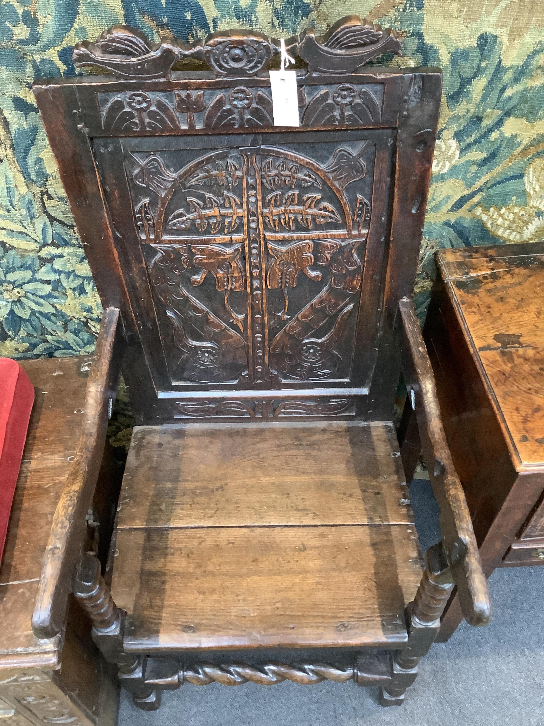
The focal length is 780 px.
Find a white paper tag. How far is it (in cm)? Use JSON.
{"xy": [284, 93], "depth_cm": 124.5}
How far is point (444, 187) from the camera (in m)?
1.54
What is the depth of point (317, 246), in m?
1.45
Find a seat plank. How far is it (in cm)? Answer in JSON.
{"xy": [264, 586], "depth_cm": 149.0}
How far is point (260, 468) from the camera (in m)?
1.67
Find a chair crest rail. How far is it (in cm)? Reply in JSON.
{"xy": [238, 50], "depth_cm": 119.5}
